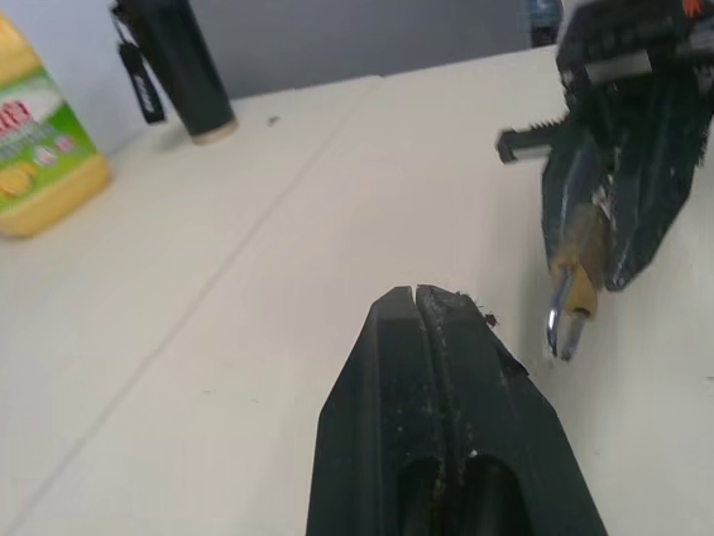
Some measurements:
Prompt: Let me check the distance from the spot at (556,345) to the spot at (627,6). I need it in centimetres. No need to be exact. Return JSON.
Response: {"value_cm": 11}

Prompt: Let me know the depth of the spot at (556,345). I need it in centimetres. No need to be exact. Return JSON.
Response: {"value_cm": 12}

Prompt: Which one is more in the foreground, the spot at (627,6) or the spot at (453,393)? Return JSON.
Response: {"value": "spot at (453,393)"}

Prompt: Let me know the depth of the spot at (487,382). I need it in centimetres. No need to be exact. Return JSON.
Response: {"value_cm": 7}

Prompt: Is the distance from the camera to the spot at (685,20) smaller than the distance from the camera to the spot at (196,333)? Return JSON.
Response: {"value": true}

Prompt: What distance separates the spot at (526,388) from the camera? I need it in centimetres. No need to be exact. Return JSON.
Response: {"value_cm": 7}

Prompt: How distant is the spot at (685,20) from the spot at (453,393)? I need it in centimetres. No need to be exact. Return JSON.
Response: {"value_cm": 14}

